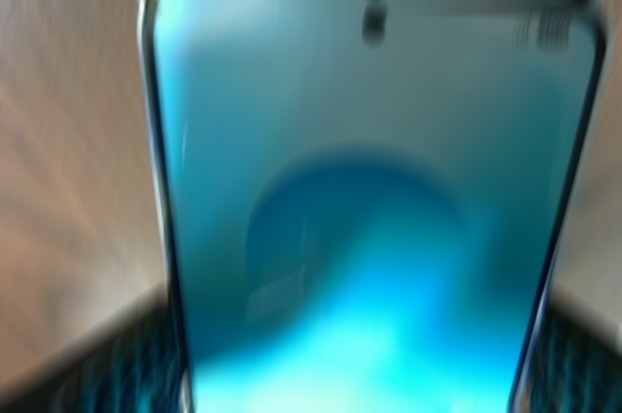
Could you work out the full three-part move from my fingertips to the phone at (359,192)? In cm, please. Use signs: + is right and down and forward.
(0.3, -3.3, -0.3)
